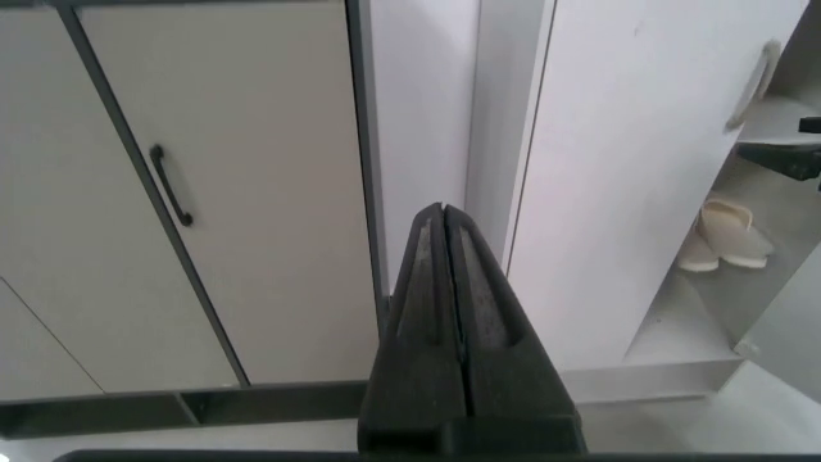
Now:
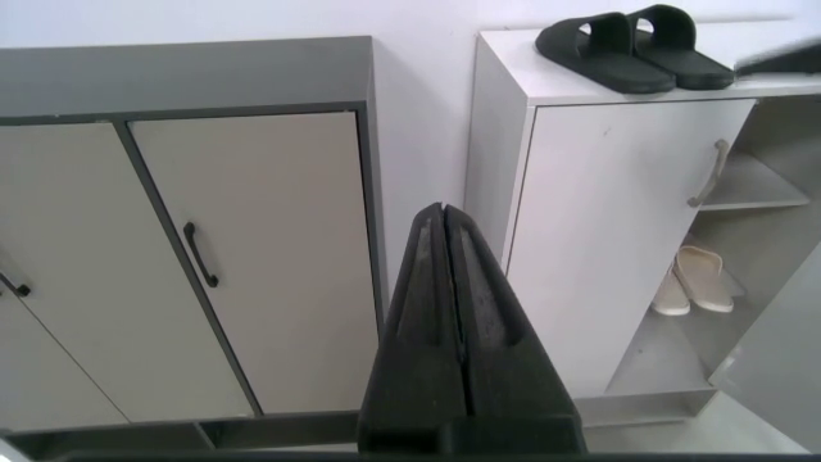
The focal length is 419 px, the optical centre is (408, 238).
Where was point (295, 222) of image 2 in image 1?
[278, 147]
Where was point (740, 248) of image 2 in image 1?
[772, 201]
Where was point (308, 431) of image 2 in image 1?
[300, 406]
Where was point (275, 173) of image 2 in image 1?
[253, 83]
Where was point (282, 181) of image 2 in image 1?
[262, 93]
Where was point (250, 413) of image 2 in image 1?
[236, 383]
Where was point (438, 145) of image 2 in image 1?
[440, 89]
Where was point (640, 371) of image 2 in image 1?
[660, 339]
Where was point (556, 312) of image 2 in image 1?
[572, 265]
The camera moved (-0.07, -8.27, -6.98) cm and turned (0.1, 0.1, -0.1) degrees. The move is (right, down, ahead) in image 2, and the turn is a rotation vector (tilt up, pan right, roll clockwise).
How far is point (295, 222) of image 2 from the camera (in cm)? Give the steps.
Match in image 1: (278, 147)
Lens distortion: small
Corrected for the turn = (278, 147) rotated by (-0.1, -0.1, 0.1) degrees = (277, 147)
Disparity in y = 147 − 222 = -75 px
Pixels from centre = 147 − 238 = -91 px
Depth = (focal length × move down − pixels from centre × move ahead) / disparity = (419 × (-8.27) − (-91) × (-6.98)) / (-75) = (-3465.13 − 635.18) / (-75) = -4100.31 / (-75) = 54.7 cm
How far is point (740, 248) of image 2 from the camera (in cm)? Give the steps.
Match in image 1: (772, 201)
Lens distortion: small
Corrected for the turn = (772, 201) rotated by (-0.1, -0.1, 0.1) degrees = (771, 202)
Disparity in y = 202 − 248 = -46 px
Pixels from centre = 202 − 238 = -36 px
Depth = (focal length × move down − pixels from centre × move ahead) / disparity = (419 × (-8.27) − (-36) × (-6.98)) / (-46) = (-3465.13 − 251.28) / (-46) = -3716.41 / (-46) = 80.8 cm
